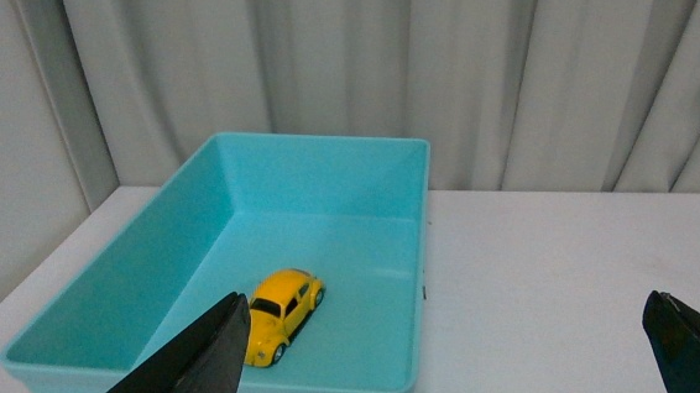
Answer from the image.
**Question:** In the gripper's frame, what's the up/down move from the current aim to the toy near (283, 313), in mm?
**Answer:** 203 down

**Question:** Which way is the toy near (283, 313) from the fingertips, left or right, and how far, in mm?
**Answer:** 95 left

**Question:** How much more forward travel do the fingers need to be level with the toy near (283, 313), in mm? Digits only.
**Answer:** 208

